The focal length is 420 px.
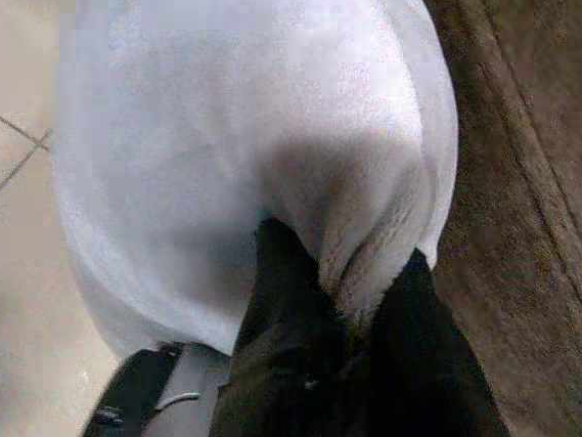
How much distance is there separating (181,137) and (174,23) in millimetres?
26

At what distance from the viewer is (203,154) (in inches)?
3.65

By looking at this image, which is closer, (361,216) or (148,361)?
(361,216)

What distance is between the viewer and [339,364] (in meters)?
0.061

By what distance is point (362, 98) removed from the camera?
0.071 meters

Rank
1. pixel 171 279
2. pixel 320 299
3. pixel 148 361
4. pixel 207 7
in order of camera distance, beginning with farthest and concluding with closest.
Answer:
pixel 148 361 → pixel 171 279 → pixel 207 7 → pixel 320 299

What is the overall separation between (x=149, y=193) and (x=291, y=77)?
5.2 centimetres

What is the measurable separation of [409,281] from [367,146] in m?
0.023

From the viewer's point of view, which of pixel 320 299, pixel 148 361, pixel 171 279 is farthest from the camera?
pixel 148 361

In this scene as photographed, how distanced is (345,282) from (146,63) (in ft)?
0.243

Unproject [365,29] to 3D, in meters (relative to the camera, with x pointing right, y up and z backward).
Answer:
(0.014, 0.035, -0.075)

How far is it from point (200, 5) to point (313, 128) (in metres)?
0.041

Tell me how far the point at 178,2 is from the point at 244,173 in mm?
43

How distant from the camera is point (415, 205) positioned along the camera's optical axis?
6.2 cm

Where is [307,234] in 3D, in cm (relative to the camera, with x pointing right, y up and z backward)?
(0.3, -0.3, -7.4)

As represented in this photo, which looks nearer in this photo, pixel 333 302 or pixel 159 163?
pixel 333 302

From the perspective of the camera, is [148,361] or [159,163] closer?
[159,163]

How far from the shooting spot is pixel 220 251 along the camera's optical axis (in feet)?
0.335

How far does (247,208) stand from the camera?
9.0 centimetres

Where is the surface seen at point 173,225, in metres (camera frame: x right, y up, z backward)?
(-0.030, -0.002, -0.107)

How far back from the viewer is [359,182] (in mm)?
65

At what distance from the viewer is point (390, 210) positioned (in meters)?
0.061

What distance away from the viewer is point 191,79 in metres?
0.091
